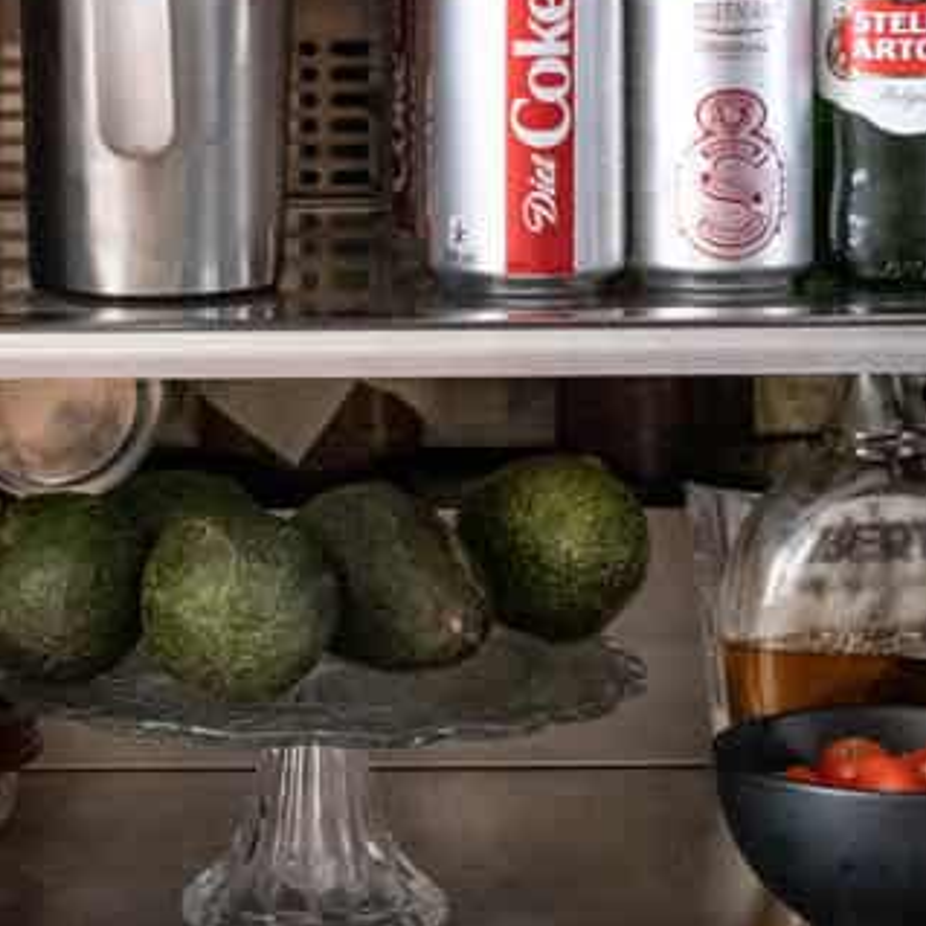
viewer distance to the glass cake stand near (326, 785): 1.52 meters
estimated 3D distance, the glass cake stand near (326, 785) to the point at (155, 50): 0.26 meters
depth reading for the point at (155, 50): 1.48 meters
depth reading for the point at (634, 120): 1.49 meters
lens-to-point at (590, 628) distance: 1.56 meters
